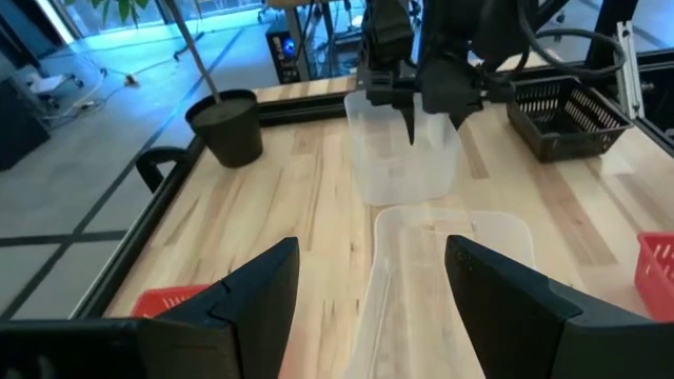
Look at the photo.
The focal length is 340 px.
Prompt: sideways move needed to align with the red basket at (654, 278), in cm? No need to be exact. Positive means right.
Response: 26

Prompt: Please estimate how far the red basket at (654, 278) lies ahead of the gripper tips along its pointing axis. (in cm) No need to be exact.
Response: 15

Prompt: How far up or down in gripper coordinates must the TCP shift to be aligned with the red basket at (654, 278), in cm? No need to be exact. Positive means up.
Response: -11

